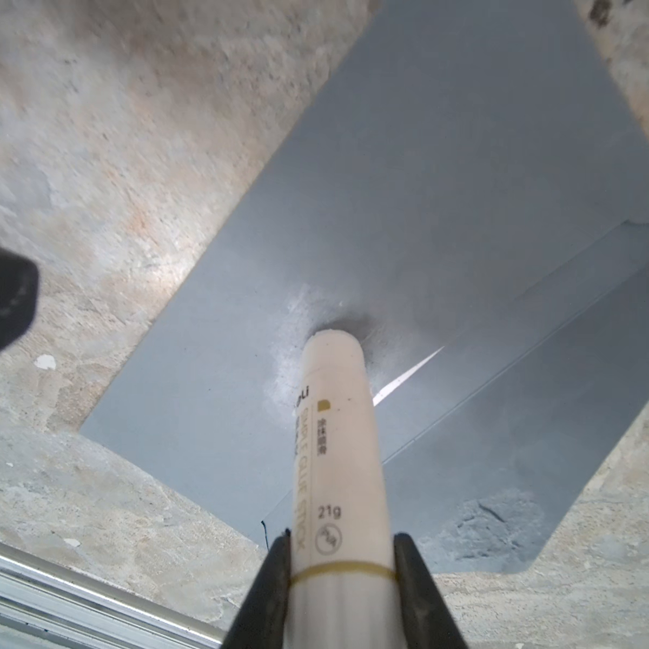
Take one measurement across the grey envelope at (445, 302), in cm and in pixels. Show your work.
Real size ≈ 17.4 cm
Opposite edges: (261, 172), (625, 429)
Size in pixels = √((625 - 261)² + (429 - 172)²) = 446 px
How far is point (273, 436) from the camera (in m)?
0.162
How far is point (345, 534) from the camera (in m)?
0.078
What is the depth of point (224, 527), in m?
0.193
